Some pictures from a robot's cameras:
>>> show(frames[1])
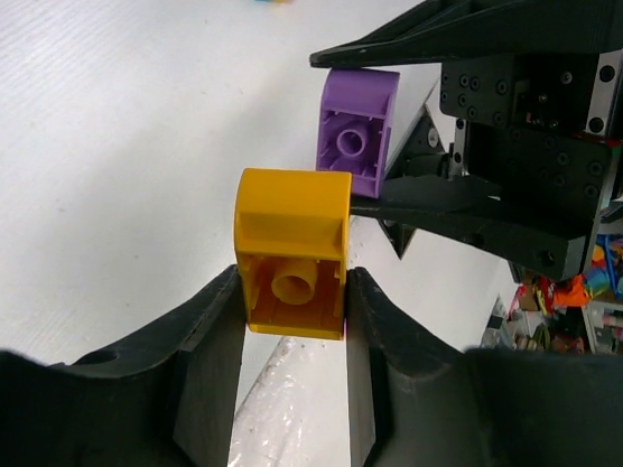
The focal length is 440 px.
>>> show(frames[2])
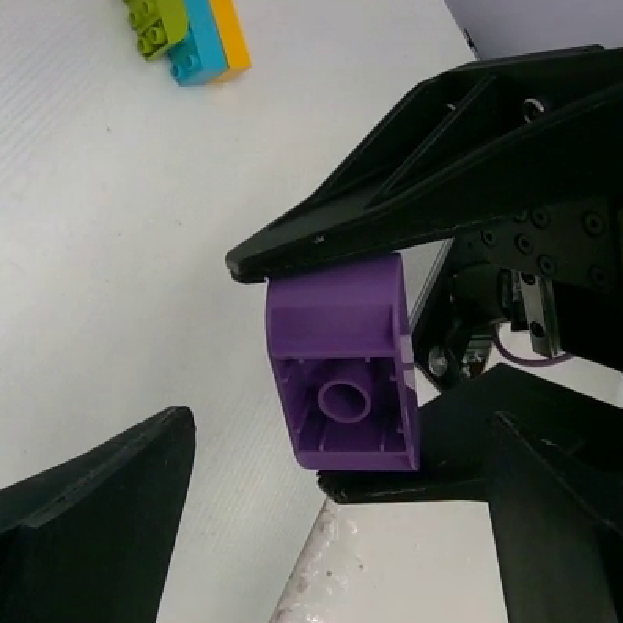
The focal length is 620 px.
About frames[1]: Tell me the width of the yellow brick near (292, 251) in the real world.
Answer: Around 31 millimeters, I'd say.
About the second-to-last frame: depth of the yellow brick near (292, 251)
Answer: Estimated at 121 millimeters.
